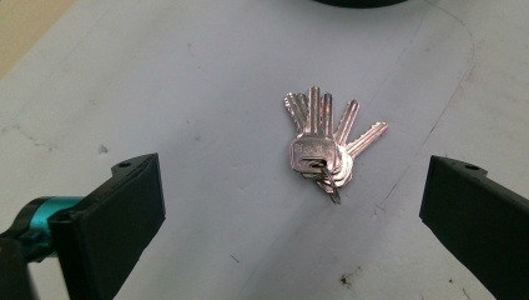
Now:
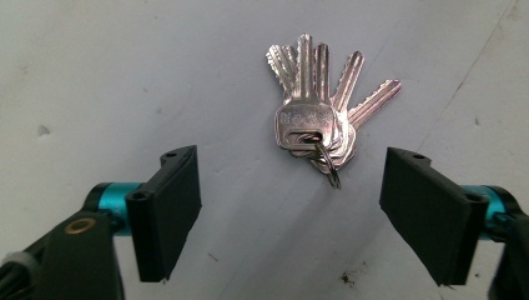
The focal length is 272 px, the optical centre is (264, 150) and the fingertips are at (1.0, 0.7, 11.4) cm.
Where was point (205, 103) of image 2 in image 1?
[234, 134]
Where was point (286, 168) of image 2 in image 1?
[297, 187]
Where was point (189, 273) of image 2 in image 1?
[213, 272]
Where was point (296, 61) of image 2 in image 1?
[307, 105]
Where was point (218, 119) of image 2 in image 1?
[245, 147]
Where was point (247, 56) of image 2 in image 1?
[269, 100]
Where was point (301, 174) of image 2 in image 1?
[309, 193]
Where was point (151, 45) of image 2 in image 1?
[194, 88]
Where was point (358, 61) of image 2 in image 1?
[355, 107]
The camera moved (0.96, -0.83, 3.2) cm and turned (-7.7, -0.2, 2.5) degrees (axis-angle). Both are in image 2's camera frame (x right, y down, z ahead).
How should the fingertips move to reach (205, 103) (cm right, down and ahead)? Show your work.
In image 1: (234, 134)
Lens distortion: small
Without the rotation = (234, 134) rotated by (7.7, 0.2, -2.5) degrees = (233, 98)
Disparity in x = 233 - 205 = 28 px
Pixels from centre = 233 - 264 = -31 px
Depth = (focal length * move right - pixels from centre * move ahead) / disparity = (272 * 0.96 - (-31) * 3.2) / 28 = (261.12 - (-99.2)) / 28 = 360.32 / 28 = 12.9 cm
Right of the camera = (x - centre x) * depth / focal length = (205 - 264) * 12.9 / 272 = -2.8 cm
Down from the camera = (y - centre y) * depth / focal length = (103 - 150) * 12.9 / 272 = -2.2 cm
Offset = (right, down, depth) - fingertips = (-2.8, -2.2, 12.9) - (1.0, 0.7, 11.4) = (-3.8, -2.9, 1.5) cm
Between the fingers? no
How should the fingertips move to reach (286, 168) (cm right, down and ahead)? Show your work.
In image 1: (297, 187)
Lens distortion: small
Without the rotation = (297, 187) rotated by (7.7, 0.2, -2.5) degrees = (298, 149)
Disparity in y = 149 - 168 = -19 px
Pixels from centre = 149 - 150 = -1 px
Depth = (focal length * move down - pixels from centre * move ahead) / disparity = (272 * (-0.83) - (-1) * 3.2) / (-19) = (-225.76 - (-3.2)) / (-19) = -222.56 / (-19) = 11.7 cm
Right of the camera = (x - centre x) * depth / focal length = (286 - 264) * 11.7 / 272 = 0.9 cm
Down from the camera = (y - centre y) * depth / focal length = (168 - 150) * 11.7 / 272 = 0.8 cm
Offset = (right, down, depth) - fingertips = (0.9, 0.8, 11.7) - (1.0, 0.7, 11.4) = (-0.1, 0.1, 0.3) cm
Between the fingers? yes
